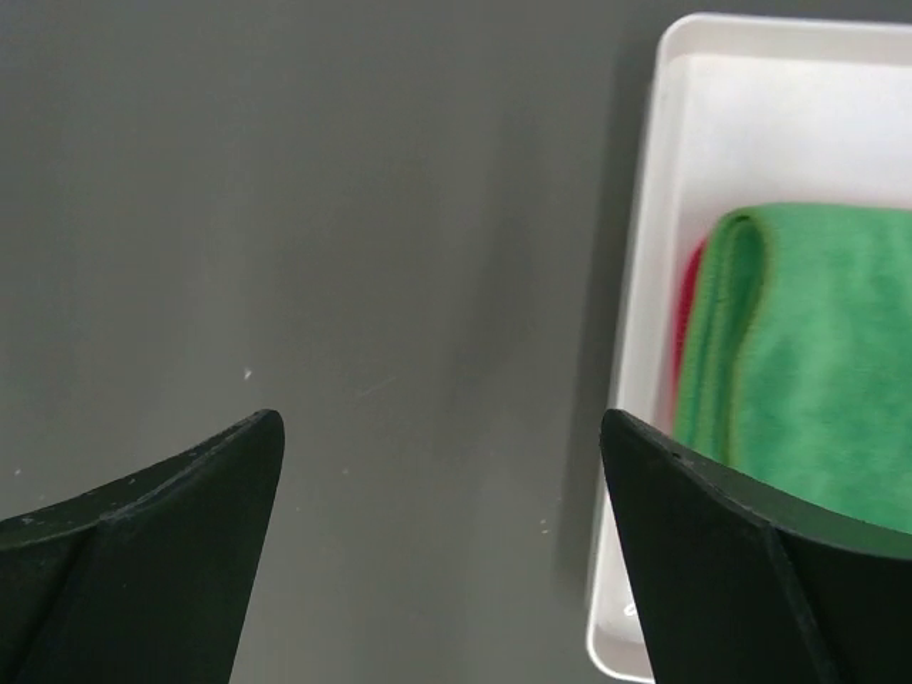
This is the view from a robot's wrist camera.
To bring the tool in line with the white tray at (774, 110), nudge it right.
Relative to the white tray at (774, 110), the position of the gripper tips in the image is lower.
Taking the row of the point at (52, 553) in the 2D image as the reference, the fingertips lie above it.
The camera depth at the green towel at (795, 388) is 22.4 centimeters.
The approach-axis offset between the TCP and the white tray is 16.4 centimeters.
